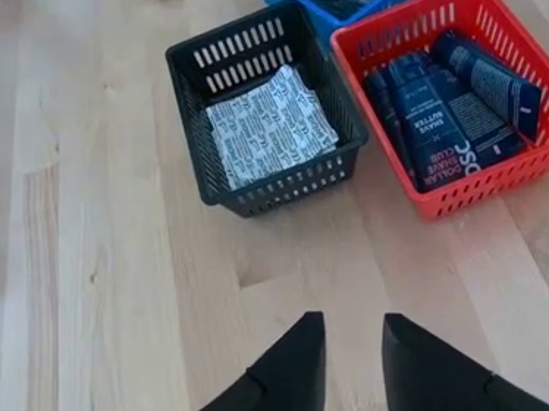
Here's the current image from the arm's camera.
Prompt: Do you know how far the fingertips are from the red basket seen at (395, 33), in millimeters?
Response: Straight-line range from the fingertips to the red basket seen at (395, 33): 297 millimeters.

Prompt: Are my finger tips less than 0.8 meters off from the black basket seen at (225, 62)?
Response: yes

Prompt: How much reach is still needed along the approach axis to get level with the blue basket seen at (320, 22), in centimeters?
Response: The remaining forward travel before the fingers are even with the blue basket seen at (320, 22) is 29.3 centimeters.

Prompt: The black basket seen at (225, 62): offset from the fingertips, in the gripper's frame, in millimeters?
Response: The TCP reaches the black basket seen at (225, 62) after a tool-frame translation of 82 millimeters to the left, 67 millimeters up and 317 millimeters forward.

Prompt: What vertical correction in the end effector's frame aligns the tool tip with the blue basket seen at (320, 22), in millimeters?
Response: The TCP, moving up or down in the end effector's frame to center on the blue basket seen at (320, 22), needs to go 93 millimeters up.

